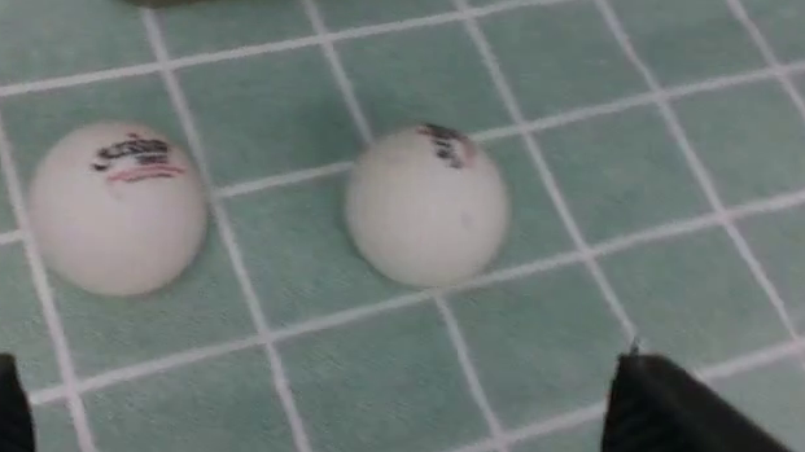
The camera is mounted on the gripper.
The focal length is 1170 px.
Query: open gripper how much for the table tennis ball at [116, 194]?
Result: I'd estimate 3.9 centimeters.
